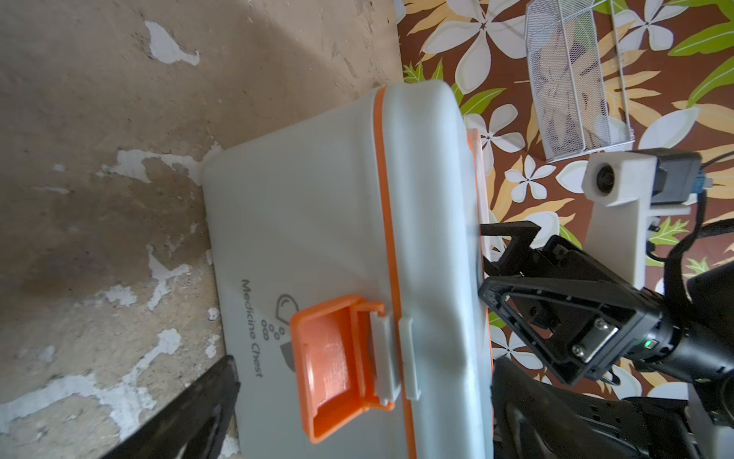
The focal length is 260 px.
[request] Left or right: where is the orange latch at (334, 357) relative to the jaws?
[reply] left
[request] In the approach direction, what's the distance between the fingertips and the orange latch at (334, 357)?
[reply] 9 millimeters
